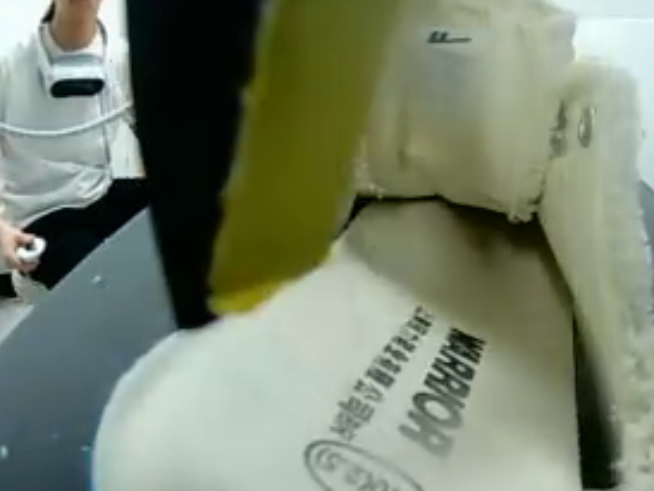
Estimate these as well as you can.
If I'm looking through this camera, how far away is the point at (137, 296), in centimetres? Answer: Close to 23.3 cm.
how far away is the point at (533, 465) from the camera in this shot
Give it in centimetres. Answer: 7.7 cm.
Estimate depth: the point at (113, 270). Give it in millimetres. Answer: The depth is 265 mm.
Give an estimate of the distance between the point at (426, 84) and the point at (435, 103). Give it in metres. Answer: Close to 0.008 m.
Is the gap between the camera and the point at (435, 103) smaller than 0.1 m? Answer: No
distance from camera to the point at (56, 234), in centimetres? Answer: It's about 106.1 cm away.
